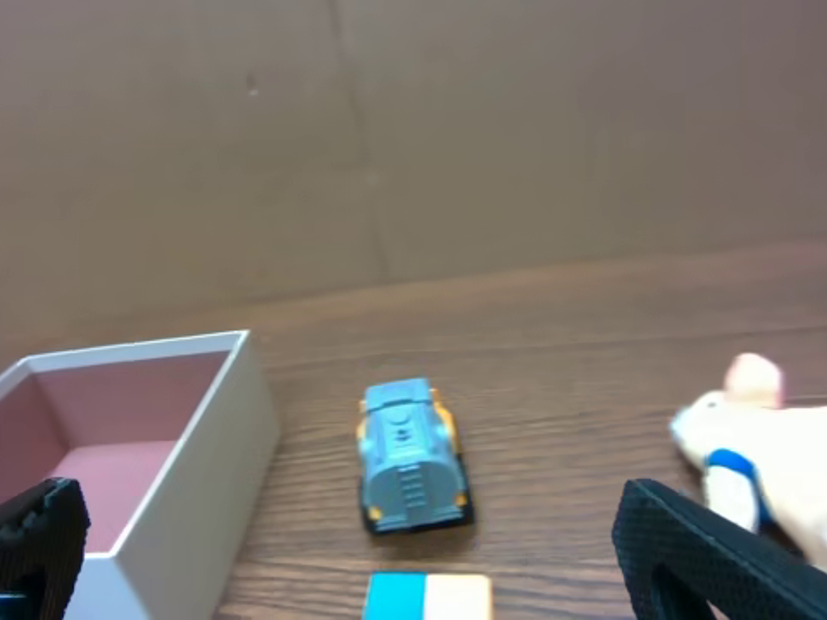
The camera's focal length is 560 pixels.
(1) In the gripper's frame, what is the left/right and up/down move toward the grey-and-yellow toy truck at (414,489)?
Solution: 3.5 cm right, 13.2 cm down
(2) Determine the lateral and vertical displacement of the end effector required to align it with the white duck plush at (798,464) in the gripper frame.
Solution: 19.9 cm right, 9.2 cm down
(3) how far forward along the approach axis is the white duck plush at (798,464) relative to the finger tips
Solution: Around 12.2 cm
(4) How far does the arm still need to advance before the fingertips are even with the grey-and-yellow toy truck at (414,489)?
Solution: Around 15.0 cm
